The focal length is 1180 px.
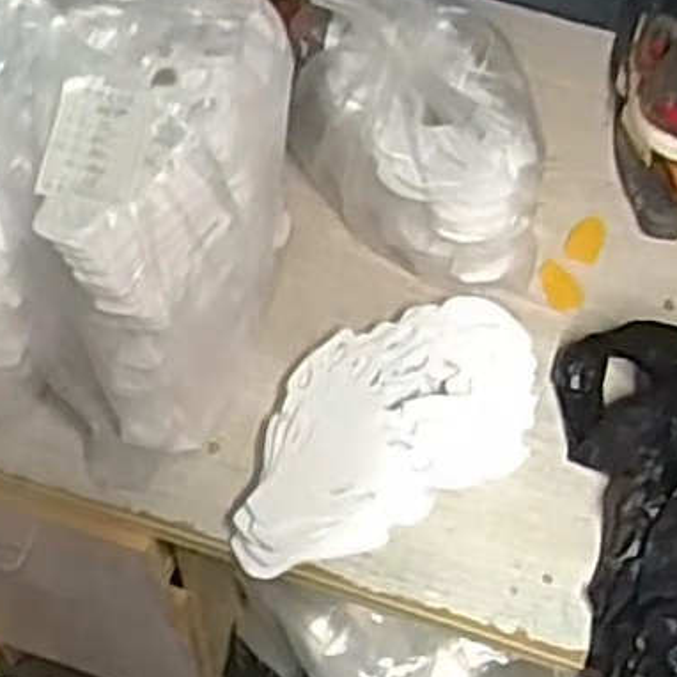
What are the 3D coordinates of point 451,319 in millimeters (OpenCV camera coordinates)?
(81, -13, 856)

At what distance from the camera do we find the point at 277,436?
811 mm

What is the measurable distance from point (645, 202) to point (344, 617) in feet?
1.560

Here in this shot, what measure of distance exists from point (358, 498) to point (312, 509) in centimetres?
3.1

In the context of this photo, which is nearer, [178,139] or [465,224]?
[178,139]

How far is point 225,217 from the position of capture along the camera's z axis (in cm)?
70.4

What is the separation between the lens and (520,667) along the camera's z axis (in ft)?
3.668

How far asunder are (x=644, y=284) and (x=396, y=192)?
0.754 ft

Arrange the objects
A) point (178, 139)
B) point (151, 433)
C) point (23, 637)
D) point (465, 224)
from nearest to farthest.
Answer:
1. point (178, 139)
2. point (151, 433)
3. point (465, 224)
4. point (23, 637)

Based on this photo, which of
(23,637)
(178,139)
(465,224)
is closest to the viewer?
(178,139)

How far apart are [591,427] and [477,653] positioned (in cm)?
35.4

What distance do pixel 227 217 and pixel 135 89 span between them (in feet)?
0.288

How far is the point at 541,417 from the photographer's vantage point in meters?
0.881

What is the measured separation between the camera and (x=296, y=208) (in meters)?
0.950

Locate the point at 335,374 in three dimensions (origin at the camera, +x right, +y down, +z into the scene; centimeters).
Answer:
(-0.2, 2.6, 83.6)

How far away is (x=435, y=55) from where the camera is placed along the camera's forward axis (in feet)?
2.909

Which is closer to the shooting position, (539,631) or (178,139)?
(178,139)

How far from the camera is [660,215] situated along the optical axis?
96.8cm

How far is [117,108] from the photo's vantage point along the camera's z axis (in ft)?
2.185

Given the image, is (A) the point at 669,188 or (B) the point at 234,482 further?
(A) the point at 669,188

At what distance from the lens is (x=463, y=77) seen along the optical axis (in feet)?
2.882

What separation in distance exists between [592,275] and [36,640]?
30.60 inches

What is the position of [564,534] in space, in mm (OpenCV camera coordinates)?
(161, 140, 832)
